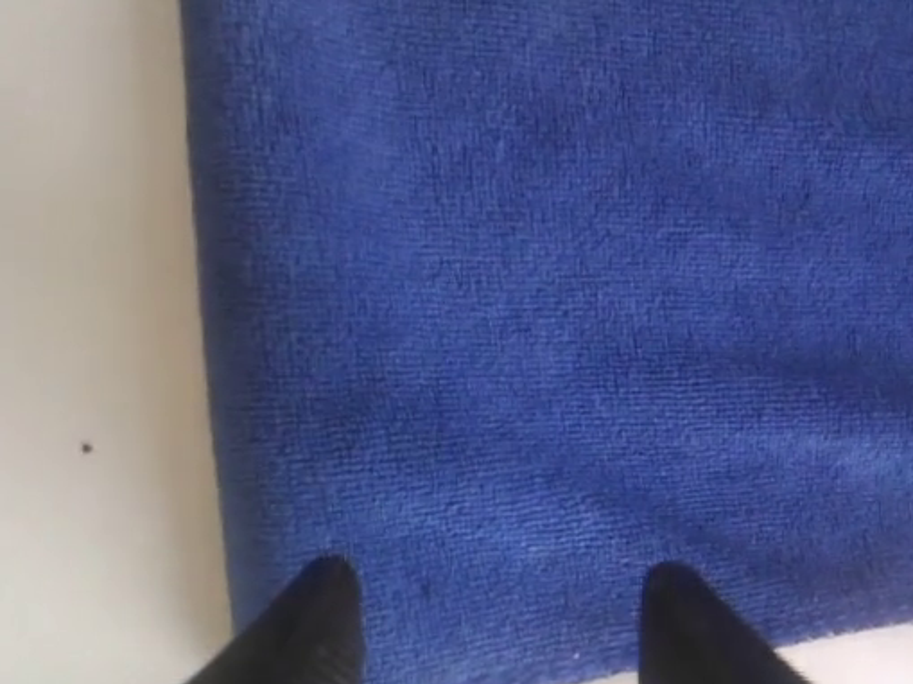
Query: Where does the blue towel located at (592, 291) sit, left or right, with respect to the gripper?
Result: right
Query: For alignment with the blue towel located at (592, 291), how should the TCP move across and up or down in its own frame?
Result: 18 millimetres right, 32 millimetres up
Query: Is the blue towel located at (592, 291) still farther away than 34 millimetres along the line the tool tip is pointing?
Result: yep
